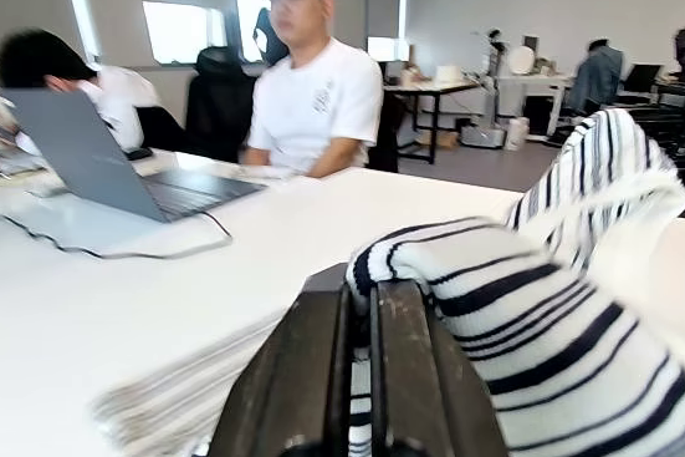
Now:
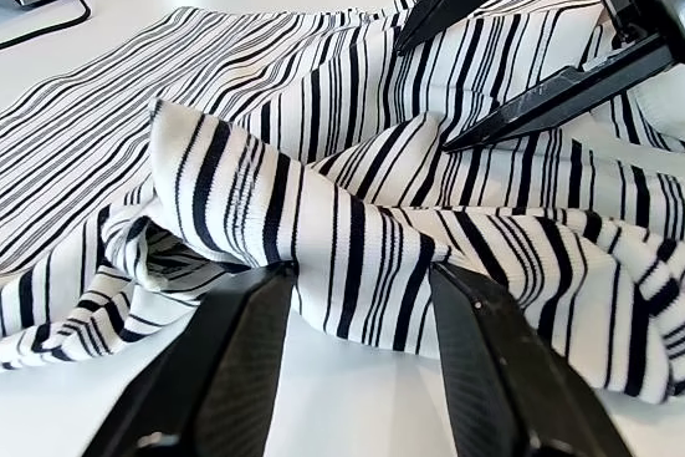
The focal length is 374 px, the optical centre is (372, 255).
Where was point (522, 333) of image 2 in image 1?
on the gripper
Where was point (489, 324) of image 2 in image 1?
on the gripper
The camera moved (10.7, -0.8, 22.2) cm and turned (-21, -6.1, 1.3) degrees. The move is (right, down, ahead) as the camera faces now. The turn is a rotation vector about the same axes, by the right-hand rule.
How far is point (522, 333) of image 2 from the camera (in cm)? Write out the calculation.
In image 1: it moves with the camera, so can't triangulate
Depth ≈ 6.6 cm
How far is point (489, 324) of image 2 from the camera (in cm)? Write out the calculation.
In image 1: it moves with the camera, so can't triangulate
Depth ≈ 6.7 cm
